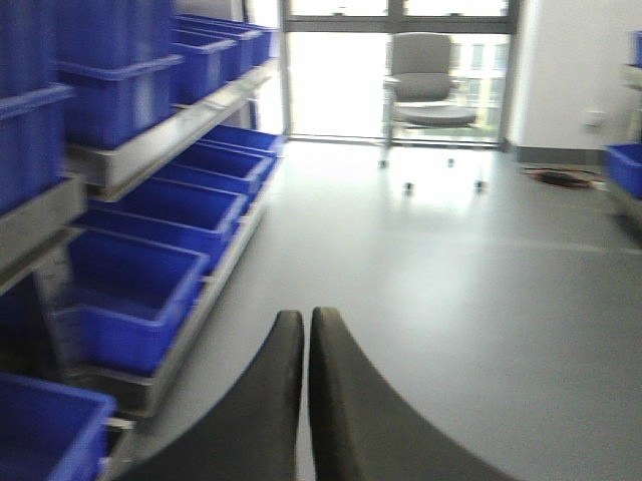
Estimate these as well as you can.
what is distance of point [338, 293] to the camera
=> It's roughly 1.96 metres from the lens.
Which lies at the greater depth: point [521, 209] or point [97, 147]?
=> Point [521, 209] is the farther one.
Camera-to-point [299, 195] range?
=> Estimated at 2.97 metres.
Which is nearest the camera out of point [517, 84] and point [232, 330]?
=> Point [232, 330] is closer.
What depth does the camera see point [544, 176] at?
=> Around 3.20 metres.
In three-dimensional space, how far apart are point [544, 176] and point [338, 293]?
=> Looks like 1.95 metres.
